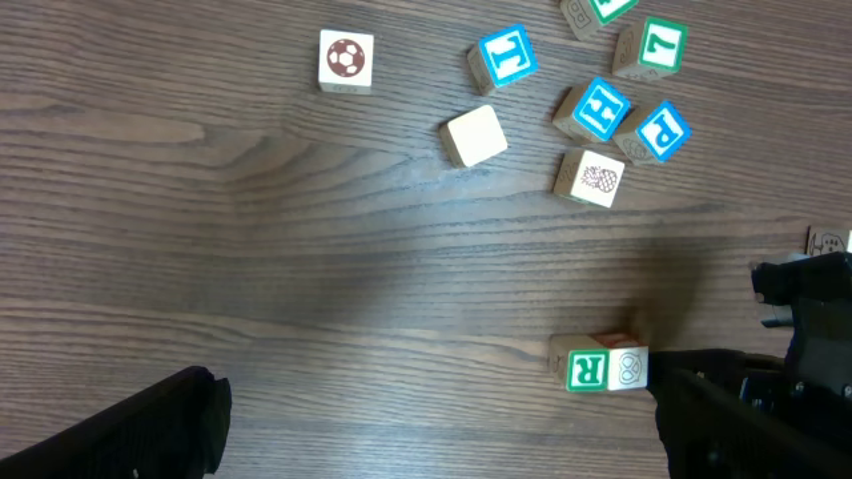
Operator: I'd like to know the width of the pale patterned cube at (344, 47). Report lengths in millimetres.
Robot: about 30 mm
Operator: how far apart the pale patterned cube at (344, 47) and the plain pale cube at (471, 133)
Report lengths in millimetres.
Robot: about 89 mm
